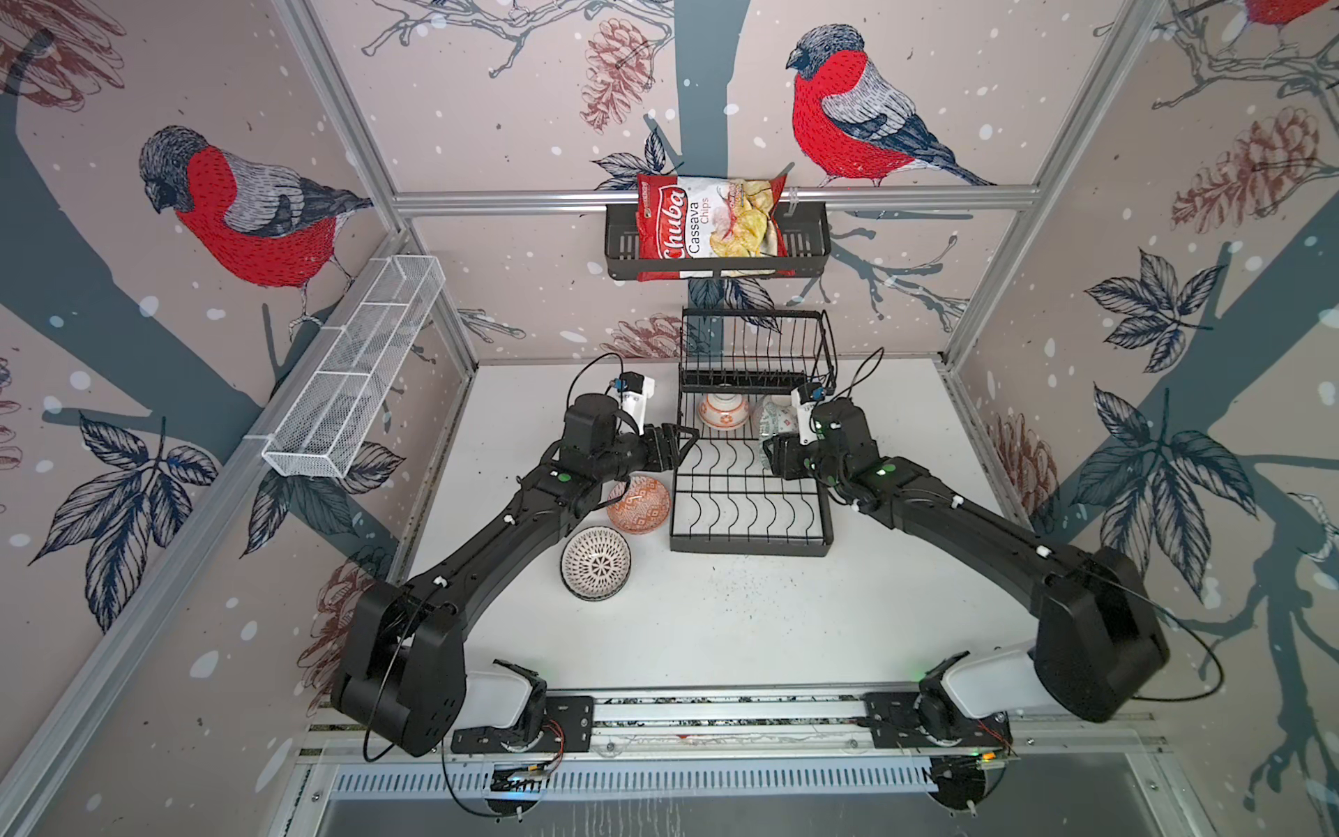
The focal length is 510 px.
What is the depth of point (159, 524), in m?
0.551
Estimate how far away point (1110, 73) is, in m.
0.779
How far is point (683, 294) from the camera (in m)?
1.149
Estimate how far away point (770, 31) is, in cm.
78.0
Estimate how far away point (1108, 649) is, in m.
0.428
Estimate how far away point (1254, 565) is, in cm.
60.6
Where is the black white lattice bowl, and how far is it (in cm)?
(595, 562), 86.6 cm
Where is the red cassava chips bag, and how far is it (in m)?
(678, 217), 0.882 m
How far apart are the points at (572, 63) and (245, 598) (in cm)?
88.6
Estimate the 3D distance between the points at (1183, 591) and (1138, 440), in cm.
21.1
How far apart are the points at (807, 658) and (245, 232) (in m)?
1.007
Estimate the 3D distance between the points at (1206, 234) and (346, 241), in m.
1.250
